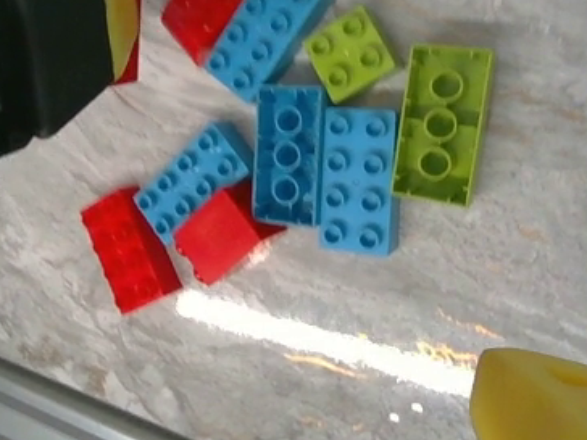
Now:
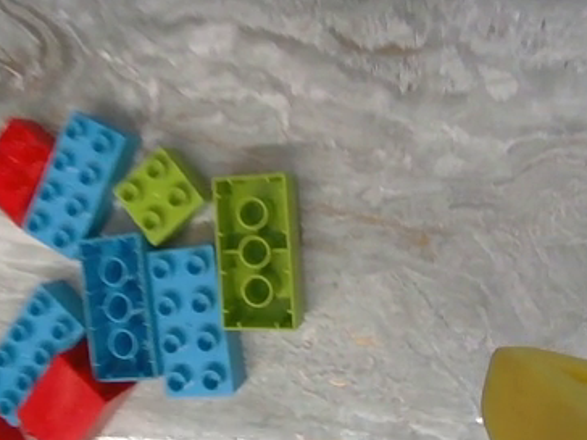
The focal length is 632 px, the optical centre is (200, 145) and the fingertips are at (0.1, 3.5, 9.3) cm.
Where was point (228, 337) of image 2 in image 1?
[392, 202]
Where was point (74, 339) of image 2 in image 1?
[238, 177]
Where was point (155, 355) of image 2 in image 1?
[316, 205]
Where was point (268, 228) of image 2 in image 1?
[459, 104]
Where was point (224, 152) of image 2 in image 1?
[423, 21]
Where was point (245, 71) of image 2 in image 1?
out of view
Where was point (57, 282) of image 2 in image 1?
[225, 124]
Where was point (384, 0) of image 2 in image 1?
out of view
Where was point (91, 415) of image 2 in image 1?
[244, 248]
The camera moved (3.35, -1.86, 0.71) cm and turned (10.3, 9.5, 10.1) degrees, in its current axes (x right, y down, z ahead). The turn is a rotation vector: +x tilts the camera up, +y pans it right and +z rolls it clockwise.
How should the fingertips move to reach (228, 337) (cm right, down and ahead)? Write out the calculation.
In image 1: (392, 202)
Lens distortion: small
Corrected for the turn = (392, 202) rotated by (-10.3, -9.5, -10.1) degrees = (303, 289)
Disparity in x = 303 − 228 = 75 px
Pixels from centre = 303 − 200 = 103 px
Depth = (focal length × move right − pixels from centre × move ahead) / disparity = (632 × 3.35 − 103 × 0.71) / 75 = (2117.2 − 73.13) / 75 = 2044.07 / 75 = 27.3 cm
Right of the camera = (x − centre x) × depth / focal length = (228 − 200) × 27.3 / 632 = 1.2 cm
Down from the camera = (y − centre y) × depth / focal length = (337 − 145) × 27.3 / 632 = 8.3 cm
From the fingertips = (right, down, depth) − fingertips = (1.2, 8.3, 27.3) − (0.1, 3.5, 9.3) = (1.1, 4.8, 18.0) cm
Is that point where the fingertips would close? no
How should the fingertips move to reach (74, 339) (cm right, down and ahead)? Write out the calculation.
In image 1: (238, 177)
Lens distortion: small
Corrected for the turn = (238, 177) rotated by (-10.3, -9.5, -10.1) degrees = (148, 295)
Disparity in x = 148 − 74 = 74 px
Pixels from centre = 148 − 200 = -52 px
Depth = (focal length × move right − pixels from centre × move ahead) / disparity = (632 × 3.35 − (-52) × 0.71) / 74 = (2117.2 − (-36.92)) / 74 = 2154.12 / 74 = 29.1 cm
Right of the camera = (x − centre x) × depth / focal length = (74 − 200) × 29.1 / 632 = -5.8 cm
Down from the camera = (y − centre y) × depth / focal length = (339 − 145) × 29.1 / 632 = 8.9 cm
From the fingertips = (right, down, depth) − fingertips = (-5.8, 8.9, 29.1) − (0.1, 3.5, 9.3) = (-5.9, 5.4, 19.8) cm
Is that point where the fingertips would close? no
